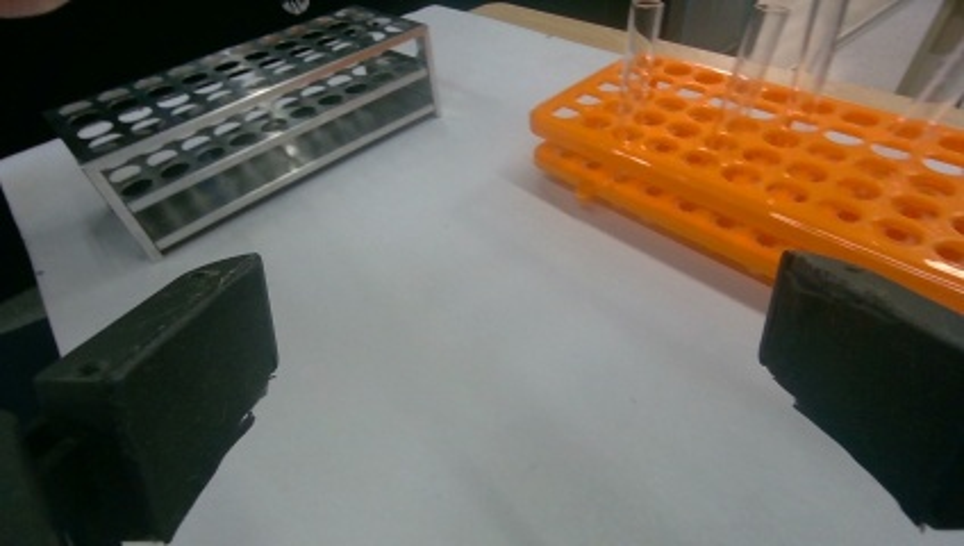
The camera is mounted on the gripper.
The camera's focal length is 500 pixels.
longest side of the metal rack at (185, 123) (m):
0.239
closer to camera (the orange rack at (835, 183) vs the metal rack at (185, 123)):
orange rack
